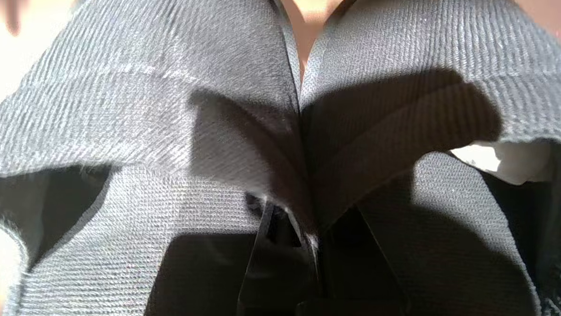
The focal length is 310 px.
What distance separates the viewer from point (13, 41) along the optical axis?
0.295 meters

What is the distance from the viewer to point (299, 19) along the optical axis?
259mm

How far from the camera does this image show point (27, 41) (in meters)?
0.293

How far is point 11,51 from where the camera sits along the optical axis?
0.978ft

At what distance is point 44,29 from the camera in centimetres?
28.8

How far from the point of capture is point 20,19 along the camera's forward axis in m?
0.288

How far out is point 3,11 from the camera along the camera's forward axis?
28.8 centimetres

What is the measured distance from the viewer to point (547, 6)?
0.237 m
